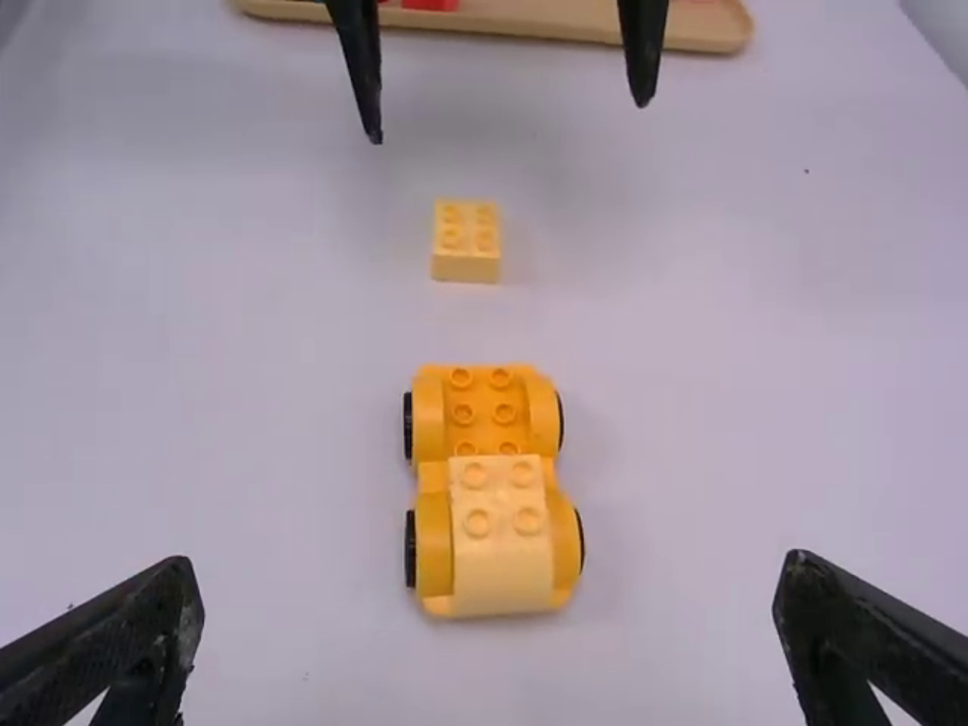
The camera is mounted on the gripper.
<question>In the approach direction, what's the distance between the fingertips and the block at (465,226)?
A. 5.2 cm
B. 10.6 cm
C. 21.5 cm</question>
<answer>C. 21.5 cm</answer>
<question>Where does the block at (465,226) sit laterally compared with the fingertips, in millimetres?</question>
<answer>left by 12 mm</answer>
